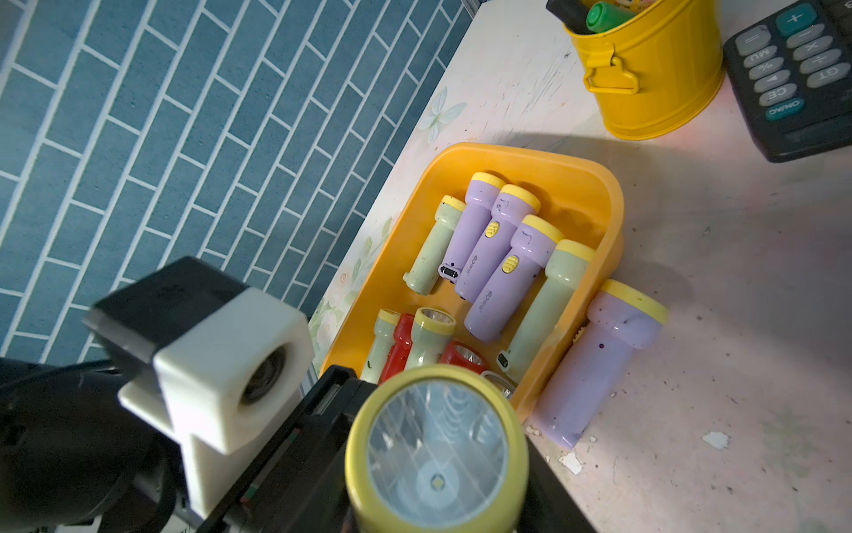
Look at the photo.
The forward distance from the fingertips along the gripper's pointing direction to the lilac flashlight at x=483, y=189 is 27.3 centimetres.
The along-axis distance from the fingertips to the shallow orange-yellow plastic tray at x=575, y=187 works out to 20.6 centimetres.
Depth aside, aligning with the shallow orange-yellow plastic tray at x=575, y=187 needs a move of 12.6 centimetres right and 3.5 centimetres up.
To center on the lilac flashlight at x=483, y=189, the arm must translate right.
